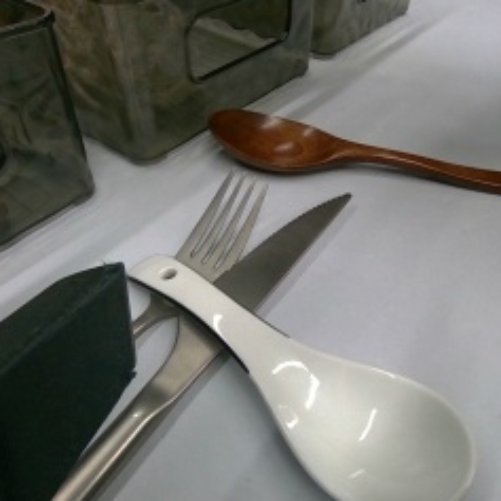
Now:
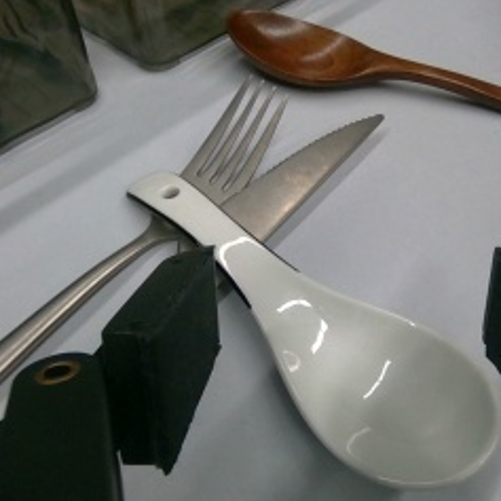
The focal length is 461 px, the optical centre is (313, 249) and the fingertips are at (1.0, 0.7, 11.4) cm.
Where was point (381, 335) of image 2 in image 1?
[365, 387]
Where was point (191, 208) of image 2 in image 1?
[187, 286]
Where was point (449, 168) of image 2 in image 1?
[412, 236]
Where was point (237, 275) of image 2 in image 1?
[234, 344]
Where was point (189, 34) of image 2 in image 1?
[174, 132]
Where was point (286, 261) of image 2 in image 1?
[276, 327]
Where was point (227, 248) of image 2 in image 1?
[221, 319]
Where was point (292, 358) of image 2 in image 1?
[290, 415]
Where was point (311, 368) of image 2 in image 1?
[307, 422]
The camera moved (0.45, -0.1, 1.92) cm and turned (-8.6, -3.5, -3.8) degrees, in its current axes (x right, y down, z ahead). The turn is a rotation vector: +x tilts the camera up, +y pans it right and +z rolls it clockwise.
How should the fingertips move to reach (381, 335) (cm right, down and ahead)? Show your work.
Match in image 1: (365, 387)
Lens distortion: small, but the shift is too small to rely on once the turn is undone
Estimated depth ≈ 12.7 cm
Right of the camera = (x - centre x) * depth / focal length = (381 - 313) * 12.7 / 461 = 1.9 cm
Down from the camera = (y - centre y) * depth / focal length = (335 - 249) * 12.7 / 461 = 2.4 cm
From the fingertips = (right, down, depth) - fingertips = (1.9, 2.4, 12.7) - (1.0, 0.7, 11.4) = (0.9, 1.7, 1.3) cm
Is that point where the fingertips would close? no
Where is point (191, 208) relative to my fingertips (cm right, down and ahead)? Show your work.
Match in image 1: (187, 286)
Lens distortion: small
Without the rotation = (187, 286) rotated by (8.6, 3.5, 3.8) degrees = (217, 209)
Shift in x = 217 - 191 = 26 px
Pixels from centre = 217 - 313 = -96 px
Depth = (focal length * move right - pixels from centre * move ahead) / shift = (461 * 0.45 - (-96) * 1.92) / 26 = (207.45 - (-184.32)) / 26 = 391.77 / 26 = 15.1 cm
Right of the camera = (x - centre x) * depth / focal length = (191 - 313) * 15.1 / 461 = -4.0 cm
Down from the camera = (y - centre y) * depth / focal length = (208 - 249) * 15.1 / 461 = -1.3 cm
From the fingertips = (right, down, depth) - fingertips = (-4.0, -1.3, 15.1) - (1.0, 0.7, 11.4) = (-5.0, -2.0, 3.7) cm
Is that point where the fingertips would close? no
